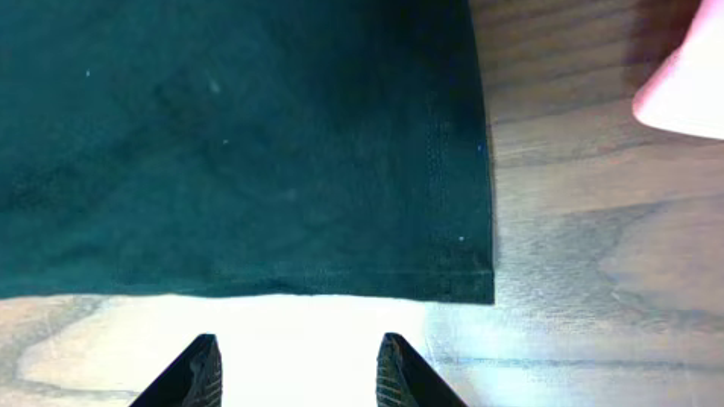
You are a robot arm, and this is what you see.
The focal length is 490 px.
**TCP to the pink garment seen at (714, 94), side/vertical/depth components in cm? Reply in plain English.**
9.3 centimetres right, 4.5 centimetres up and 3.8 centimetres forward, relative to the hand.

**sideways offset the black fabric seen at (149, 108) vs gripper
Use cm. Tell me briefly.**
4.8 centimetres left or so.

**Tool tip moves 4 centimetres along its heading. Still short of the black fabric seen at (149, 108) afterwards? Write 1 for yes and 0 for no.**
1

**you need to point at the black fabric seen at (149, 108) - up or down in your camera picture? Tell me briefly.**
Camera frame says up.

